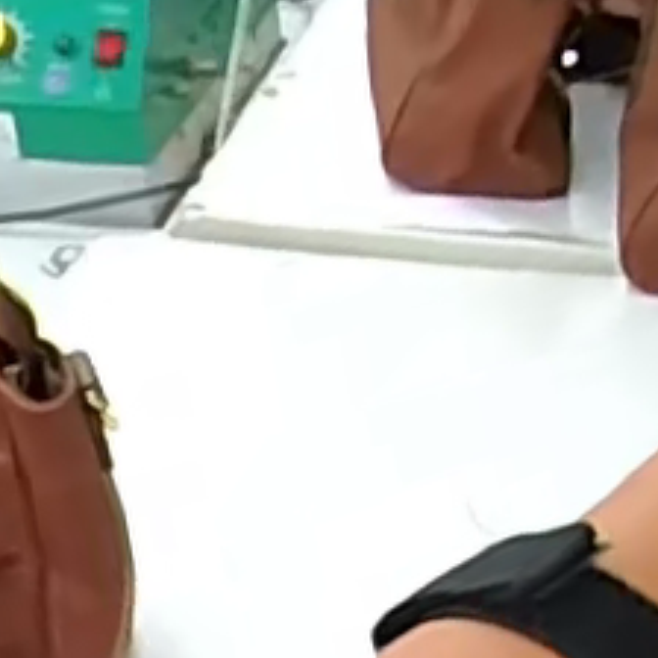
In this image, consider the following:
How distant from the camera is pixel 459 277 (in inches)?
37.75

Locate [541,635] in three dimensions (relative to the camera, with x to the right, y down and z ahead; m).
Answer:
(0.034, 0.049, 0.256)

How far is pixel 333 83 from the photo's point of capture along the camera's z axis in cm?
114.0

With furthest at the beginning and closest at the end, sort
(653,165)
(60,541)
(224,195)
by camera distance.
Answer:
(224,195) → (653,165) → (60,541)

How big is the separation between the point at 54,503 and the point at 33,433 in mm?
29

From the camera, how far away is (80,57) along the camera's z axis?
1.282 metres

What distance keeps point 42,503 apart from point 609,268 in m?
0.439

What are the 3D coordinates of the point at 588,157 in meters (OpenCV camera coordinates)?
(0.173, -0.115, 1.089)

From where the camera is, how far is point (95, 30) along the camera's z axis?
1.268 m

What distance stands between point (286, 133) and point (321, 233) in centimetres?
14.4

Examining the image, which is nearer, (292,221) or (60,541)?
(60,541)

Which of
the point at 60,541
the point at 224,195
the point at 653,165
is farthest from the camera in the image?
the point at 224,195

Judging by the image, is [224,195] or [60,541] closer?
[60,541]

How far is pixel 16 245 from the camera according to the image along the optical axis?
1.235 m

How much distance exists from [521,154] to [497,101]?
0.122 feet

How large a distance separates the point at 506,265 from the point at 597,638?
2.244 feet

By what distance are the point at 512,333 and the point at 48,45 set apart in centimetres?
51.0

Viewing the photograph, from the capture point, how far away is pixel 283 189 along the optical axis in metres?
1.000

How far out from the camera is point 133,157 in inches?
51.35

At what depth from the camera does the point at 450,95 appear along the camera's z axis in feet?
3.165

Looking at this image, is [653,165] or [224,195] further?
[224,195]

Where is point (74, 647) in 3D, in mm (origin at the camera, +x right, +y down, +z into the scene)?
(-90, 113, 582)

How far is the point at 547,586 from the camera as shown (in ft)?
0.857
